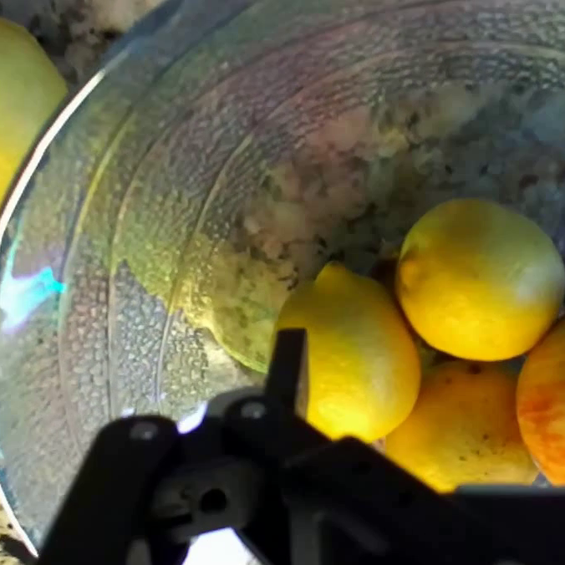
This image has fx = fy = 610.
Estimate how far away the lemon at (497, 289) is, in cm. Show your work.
True size: about 5.8 cm
Opposite edges: (402, 247), (556, 316)
Size in the image = sqrt((556 - 402)^2 + (316 - 247)^2) = 169 px
Distance = focal length * true size / size in the image = 610 * 5.8 / 169 = 20.9 cm
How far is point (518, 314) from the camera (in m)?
0.206
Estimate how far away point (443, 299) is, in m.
0.205
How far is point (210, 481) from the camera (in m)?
0.113
